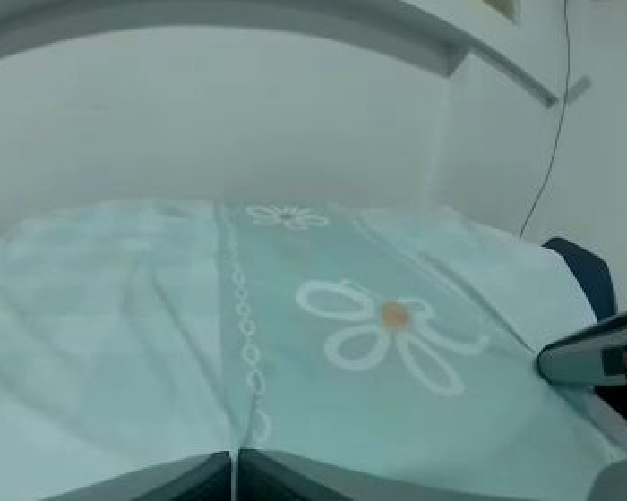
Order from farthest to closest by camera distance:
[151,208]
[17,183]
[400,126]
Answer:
[400,126] → [17,183] → [151,208]

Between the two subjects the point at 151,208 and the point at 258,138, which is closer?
the point at 151,208

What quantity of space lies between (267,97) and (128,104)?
0.477 metres

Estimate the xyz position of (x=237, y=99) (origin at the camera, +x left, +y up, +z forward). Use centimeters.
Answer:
(23.1, 53.8, 90.7)

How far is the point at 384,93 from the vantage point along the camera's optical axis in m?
1.089

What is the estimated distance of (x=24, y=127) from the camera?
61.8 cm

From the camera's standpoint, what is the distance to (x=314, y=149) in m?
1.063

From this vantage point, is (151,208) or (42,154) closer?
(151,208)

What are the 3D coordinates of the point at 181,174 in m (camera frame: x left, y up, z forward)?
(0.451, 0.296, 0.911)

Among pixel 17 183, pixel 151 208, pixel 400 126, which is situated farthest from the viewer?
pixel 400 126

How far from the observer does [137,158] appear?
83.2 cm

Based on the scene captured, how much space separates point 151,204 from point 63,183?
27.96 inches

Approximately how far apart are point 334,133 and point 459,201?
0.661 m

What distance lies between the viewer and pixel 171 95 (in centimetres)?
81.8

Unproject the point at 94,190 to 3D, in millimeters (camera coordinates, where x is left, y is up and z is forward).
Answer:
(766, 272, 795)

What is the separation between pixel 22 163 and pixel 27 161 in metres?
0.026

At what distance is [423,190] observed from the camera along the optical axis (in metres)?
1.297

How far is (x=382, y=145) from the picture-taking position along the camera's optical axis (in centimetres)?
115.7

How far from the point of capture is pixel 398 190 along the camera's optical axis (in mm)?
1250

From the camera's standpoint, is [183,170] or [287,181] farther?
[287,181]

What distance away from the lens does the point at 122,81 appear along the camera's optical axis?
0.737 metres

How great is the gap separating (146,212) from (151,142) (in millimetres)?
624

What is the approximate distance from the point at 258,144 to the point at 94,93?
1.985 feet
